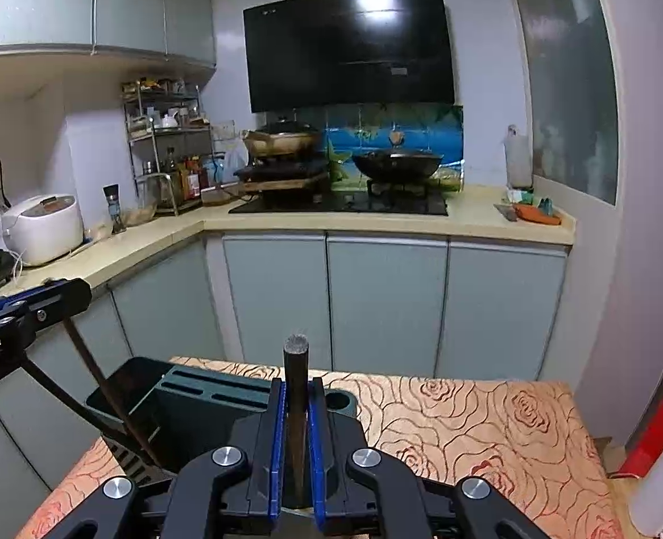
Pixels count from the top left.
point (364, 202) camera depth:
119.7 cm
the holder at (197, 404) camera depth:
22.9 cm
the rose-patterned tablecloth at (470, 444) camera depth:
36.0 cm
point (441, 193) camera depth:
135.4 cm
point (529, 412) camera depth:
39.4 cm
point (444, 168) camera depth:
140.8 cm
